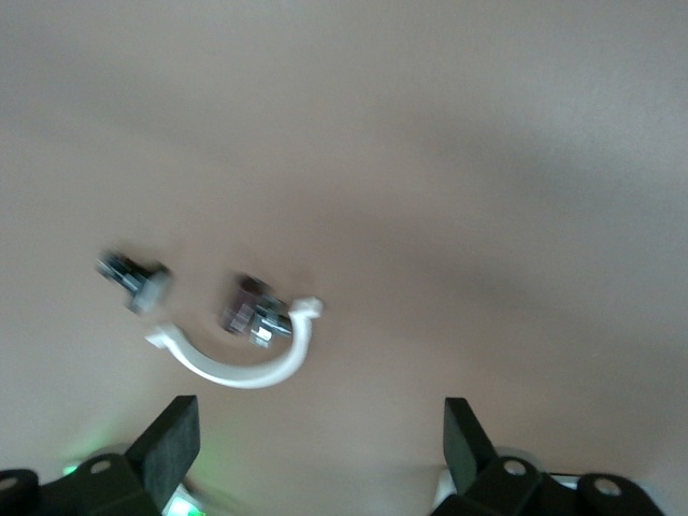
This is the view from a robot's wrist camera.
the spot at pixel (x=532, y=254) distance from lens: 17 inches
sensor-to-spot at pixel (x=428, y=246) distance: 17 inches
depth of the spot at pixel (x=215, y=380): 19 inches
the spot at pixel (x=532, y=254) distance from the spot at pixel (x=602, y=24): 8 inches
camera depth of the spot at pixel (x=258, y=230): 17 inches
dist the spot at pixel (x=428, y=246) to the spot at pixel (x=124, y=475): 14 inches
depth offset the spot at pixel (x=563, y=243) relative to the spot at pixel (x=124, y=475): 12 inches
estimated depth of the spot at pixel (x=602, y=24): 13 inches
